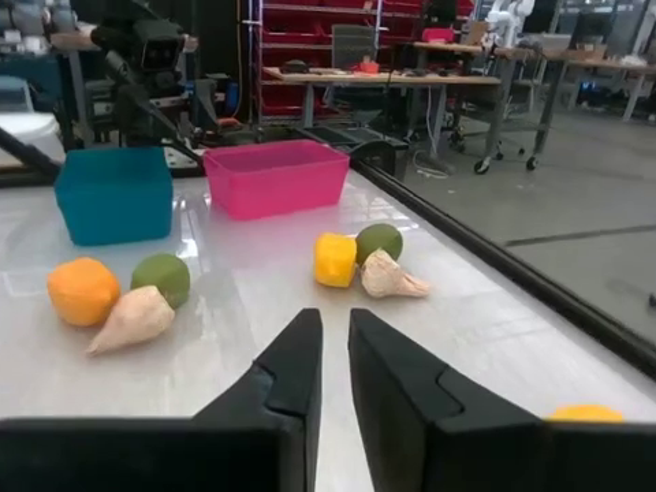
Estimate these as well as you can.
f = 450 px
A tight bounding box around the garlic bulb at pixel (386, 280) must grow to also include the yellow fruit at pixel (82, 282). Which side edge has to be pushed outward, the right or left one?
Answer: Left
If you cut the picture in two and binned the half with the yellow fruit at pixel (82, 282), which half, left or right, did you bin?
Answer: Left
